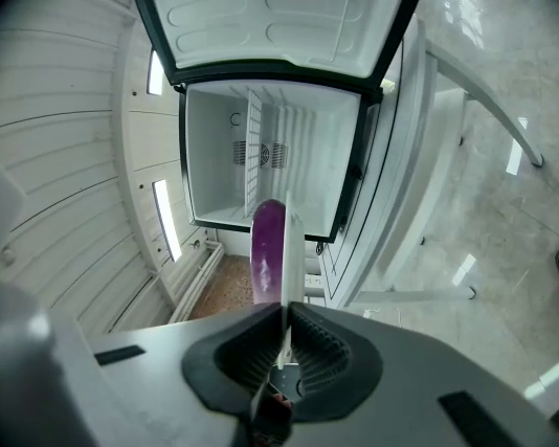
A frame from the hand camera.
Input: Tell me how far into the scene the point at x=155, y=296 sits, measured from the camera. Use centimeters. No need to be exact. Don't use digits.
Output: two hundred eighteen centimetres
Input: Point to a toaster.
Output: no toaster visible
